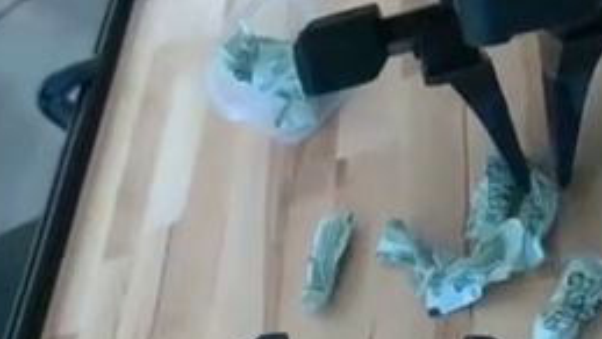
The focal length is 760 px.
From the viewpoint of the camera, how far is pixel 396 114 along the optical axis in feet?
1.470

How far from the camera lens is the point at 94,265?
0.573m

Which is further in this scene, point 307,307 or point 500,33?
point 307,307

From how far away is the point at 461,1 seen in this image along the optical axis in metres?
0.263

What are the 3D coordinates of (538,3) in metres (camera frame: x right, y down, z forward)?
(0.080, -0.056, 0.258)

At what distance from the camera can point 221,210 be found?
1.665ft

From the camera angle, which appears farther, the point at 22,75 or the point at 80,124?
the point at 22,75

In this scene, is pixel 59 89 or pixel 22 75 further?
pixel 22 75

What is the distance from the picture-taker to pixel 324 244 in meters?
0.413

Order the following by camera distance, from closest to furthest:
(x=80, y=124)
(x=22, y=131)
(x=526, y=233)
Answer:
(x=526, y=233) < (x=80, y=124) < (x=22, y=131)

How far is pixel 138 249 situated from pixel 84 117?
7.27 inches

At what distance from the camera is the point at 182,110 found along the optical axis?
0.604 m

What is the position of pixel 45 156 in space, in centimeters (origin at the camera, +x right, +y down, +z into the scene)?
(-91.9, -4.2, 272.8)

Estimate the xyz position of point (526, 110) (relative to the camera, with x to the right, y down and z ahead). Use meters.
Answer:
(0.116, -0.030, 0.390)

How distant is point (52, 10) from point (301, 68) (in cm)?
335.0

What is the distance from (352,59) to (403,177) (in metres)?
0.115

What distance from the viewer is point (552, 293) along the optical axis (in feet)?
1.072

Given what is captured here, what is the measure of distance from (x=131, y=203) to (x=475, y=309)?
0.321m

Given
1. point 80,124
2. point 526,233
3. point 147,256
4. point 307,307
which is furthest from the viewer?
point 80,124

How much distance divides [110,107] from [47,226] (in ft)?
0.420

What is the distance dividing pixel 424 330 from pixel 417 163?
10.1 centimetres

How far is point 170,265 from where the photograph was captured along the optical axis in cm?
51.3

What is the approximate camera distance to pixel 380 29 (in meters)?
0.327
